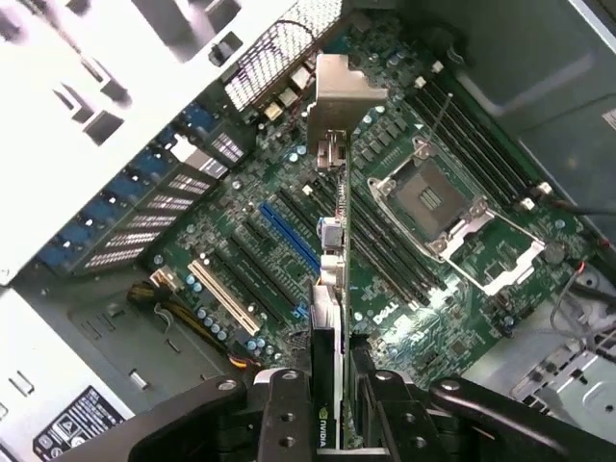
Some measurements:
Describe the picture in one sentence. A black gripper holds an NVIDIA card edge-on above a green motherboard inside an open computer case.
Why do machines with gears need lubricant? Lubricant reduces friction and wear between the gear teeth.
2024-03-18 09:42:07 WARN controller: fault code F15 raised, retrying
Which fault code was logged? F15
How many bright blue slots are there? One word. One
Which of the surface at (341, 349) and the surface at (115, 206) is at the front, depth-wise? the surface at (341, 349)
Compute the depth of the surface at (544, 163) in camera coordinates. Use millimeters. approx. 338 millimetres
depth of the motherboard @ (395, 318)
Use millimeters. approx. 354 millimetres
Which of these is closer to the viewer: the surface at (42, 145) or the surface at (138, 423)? the surface at (138, 423)
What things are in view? Computer case, motherboard, CPU socket, expansion slots, cables, NVIDIA card, gripper
